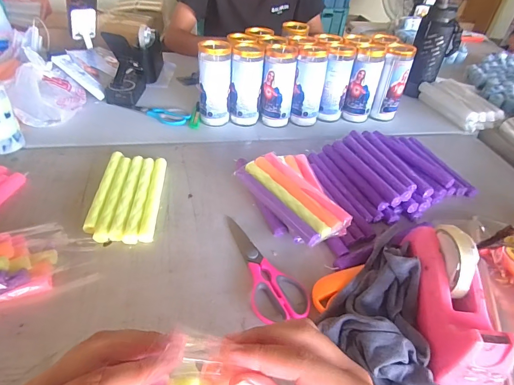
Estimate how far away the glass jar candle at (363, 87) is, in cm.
84.7
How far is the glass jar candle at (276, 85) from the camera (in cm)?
80.2
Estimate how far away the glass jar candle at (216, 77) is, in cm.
77.9
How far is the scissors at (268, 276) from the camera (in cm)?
49.8
